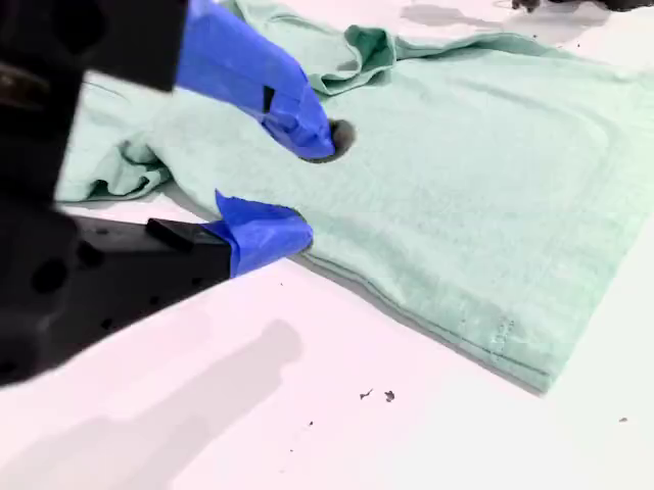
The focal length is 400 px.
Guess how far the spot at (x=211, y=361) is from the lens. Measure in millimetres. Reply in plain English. Seen from the camera, the spot at (x=211, y=361) lies at a depth of 111 mm.
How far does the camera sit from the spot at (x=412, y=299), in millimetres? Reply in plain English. From the lens, the spot at (x=412, y=299) is about 117 mm away.
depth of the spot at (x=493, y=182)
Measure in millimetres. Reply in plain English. From where the picture was taken, the spot at (x=493, y=182) is about 149 mm away.
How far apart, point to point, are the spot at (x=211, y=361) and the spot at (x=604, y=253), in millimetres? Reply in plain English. The spot at (x=211, y=361) and the spot at (x=604, y=253) sit about 125 mm from each other.
